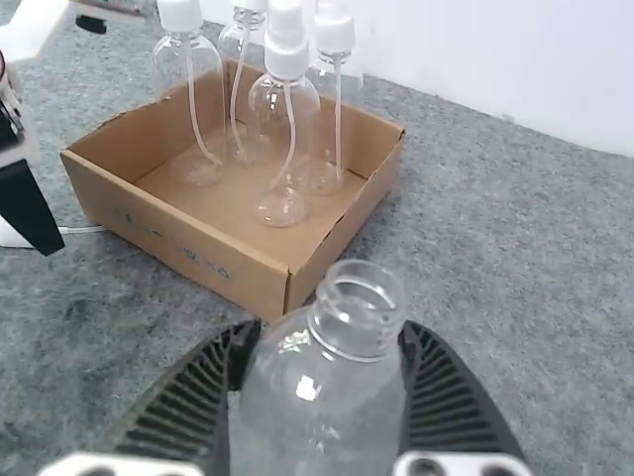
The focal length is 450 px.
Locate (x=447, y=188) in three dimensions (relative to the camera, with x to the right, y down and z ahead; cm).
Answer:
(9.7, -4.0, 35.8)

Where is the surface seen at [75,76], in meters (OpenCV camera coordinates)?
(-0.227, -0.146, 0.405)

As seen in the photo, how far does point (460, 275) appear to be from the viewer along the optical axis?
0.30m

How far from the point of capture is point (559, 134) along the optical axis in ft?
1.41

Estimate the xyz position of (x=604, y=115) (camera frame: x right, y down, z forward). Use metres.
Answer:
(0.250, -0.111, 0.402)

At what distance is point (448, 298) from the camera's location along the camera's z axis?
283 mm

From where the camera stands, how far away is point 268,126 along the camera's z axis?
256mm

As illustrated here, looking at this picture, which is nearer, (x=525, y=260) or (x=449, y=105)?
(x=525, y=260)

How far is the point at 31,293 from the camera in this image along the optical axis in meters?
0.25

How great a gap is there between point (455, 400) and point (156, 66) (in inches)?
10.16

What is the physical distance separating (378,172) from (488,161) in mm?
155

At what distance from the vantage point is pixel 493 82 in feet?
1.40

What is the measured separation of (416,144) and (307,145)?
0.16 metres

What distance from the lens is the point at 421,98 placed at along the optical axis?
0.45m

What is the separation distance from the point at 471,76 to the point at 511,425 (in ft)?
1.06

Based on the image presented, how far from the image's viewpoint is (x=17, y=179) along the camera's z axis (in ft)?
0.56

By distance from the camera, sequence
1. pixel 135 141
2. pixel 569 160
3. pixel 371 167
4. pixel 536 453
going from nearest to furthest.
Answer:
pixel 536 453 < pixel 135 141 < pixel 371 167 < pixel 569 160

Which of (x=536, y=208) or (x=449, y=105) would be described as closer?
(x=536, y=208)

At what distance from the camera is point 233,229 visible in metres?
0.30

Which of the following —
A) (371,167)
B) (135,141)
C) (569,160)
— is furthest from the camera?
(569,160)

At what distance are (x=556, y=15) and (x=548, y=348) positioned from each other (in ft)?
0.91

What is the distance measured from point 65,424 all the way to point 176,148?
0.20 meters

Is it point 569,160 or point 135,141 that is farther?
point 569,160
